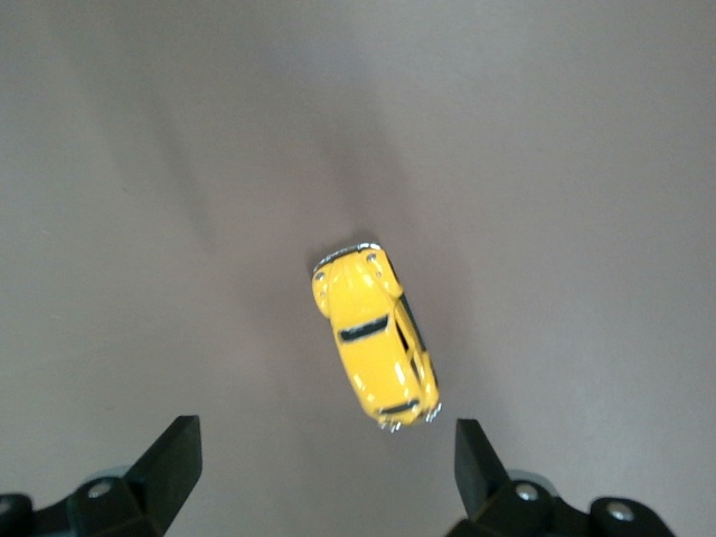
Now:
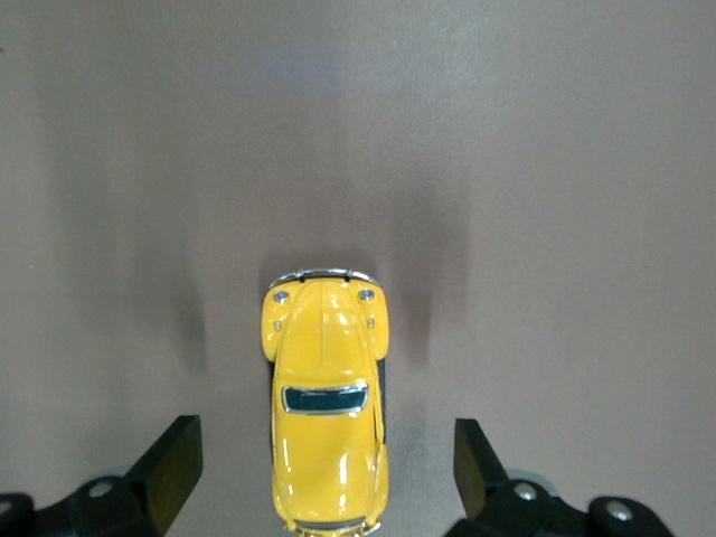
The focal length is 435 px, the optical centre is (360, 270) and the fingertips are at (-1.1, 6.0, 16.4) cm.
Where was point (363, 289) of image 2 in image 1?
[368, 254]
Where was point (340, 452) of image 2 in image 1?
[388, 360]
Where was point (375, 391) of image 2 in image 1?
[396, 316]
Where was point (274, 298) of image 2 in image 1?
[316, 278]
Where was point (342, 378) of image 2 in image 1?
[371, 314]
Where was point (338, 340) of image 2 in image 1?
[361, 291]
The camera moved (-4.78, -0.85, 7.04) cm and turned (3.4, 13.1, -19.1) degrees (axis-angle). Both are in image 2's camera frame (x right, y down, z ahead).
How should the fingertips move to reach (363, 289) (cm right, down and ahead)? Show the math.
In image 1: (368, 254)
Lens distortion: small
Corrected for the turn = (368, 254) rotated by (-3.4, -13.1, 19.1) degrees = (270, 266)
Shift in x = 270 − 363 = -93 px
Pixels from centre = 270 − 360 = -90 px
Depth = (focal length × move right − pixels from centre × move ahead) / shift = (435 × (-4.78) − (-90) × 7.04) / (-93) = (-2079.3 − (-633.6)) / (-93) = -1445.7 / (-93) = 15.5 cm
Right of the camera = (x − centre x) × depth / focal length = (363 − 360) × 15.5 / 435 = 0.1 cm
Down from the camera = (y − centre y) × depth / focal length = (289 − 270) × 15.5 / 435 = 0.7 cm
From the fingertips = (right, down, depth) − fingertips = (0.1, 0.7, 15.5) − (-1.1, 6.0, 16.4) = (1.2, -5.3, -0.9) cm
Is that point where the fingertips would close? no
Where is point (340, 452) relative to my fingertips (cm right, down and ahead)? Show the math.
In image 1: (388, 360)
Lens distortion: small
Corrected for the turn = (388, 360) rotated by (-3.4, -13.1, 19.1) degrees = (253, 377)
Shift in x = 253 − 340 = -87 px
Pixels from centre = 253 − 360 = -107 px
Depth = (focal length × move right − pixels from centre × move ahead) / shift = (435 × (-4.78) − (-107) × 7.04) / (-87) = (-2079.3 − (-753.28)) / (-87) = -1326.02 / (-87) = 15.2 cm
Right of the camera = (x − centre x) × depth / focal length = (340 − 360) × 15.2 / 435 = -0.7 cm
Down from the camera = (y − centre y) × depth / focal length = (452 − 270) × 15.2 / 435 = 6.4 cm
From the fingertips = (right, down, depth) − fingertips = (-0.7, 6.4, 15.2) − (-1.1, 6.0, 16.4) = (0.4, 0.4, -1.2) cm
Is that point where the fingertips would close? yes
